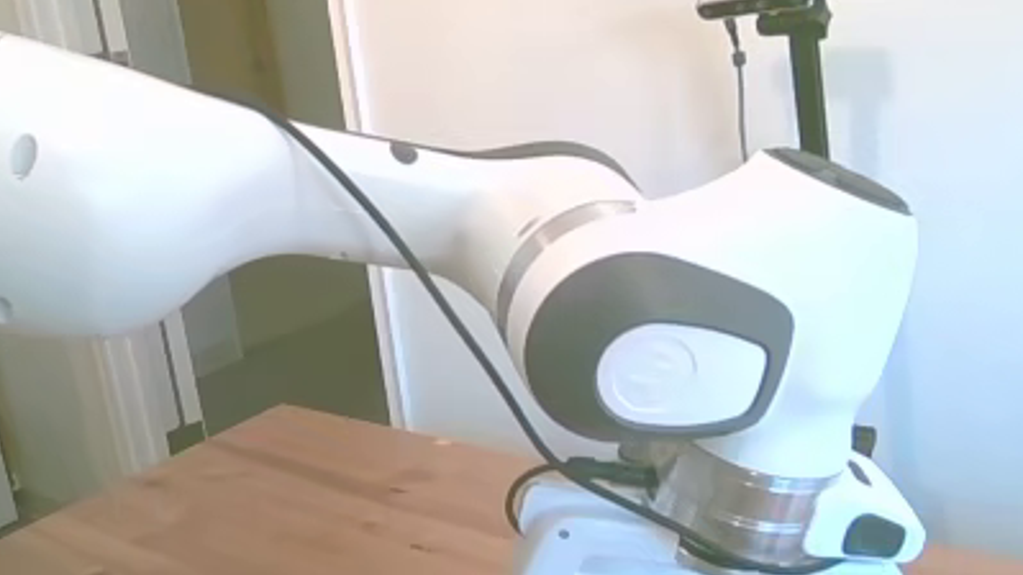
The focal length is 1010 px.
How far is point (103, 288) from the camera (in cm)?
34.9
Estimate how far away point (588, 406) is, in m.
0.399
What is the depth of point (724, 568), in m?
0.473
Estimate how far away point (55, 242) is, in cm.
33.4
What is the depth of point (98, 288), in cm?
34.8
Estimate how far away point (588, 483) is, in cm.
48.7
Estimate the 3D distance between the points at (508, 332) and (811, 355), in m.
0.125
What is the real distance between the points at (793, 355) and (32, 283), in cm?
29.7
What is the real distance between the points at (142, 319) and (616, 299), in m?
0.180
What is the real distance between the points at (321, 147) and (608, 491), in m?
0.214
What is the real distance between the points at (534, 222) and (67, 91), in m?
0.200
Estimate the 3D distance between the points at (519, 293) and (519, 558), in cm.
15.3
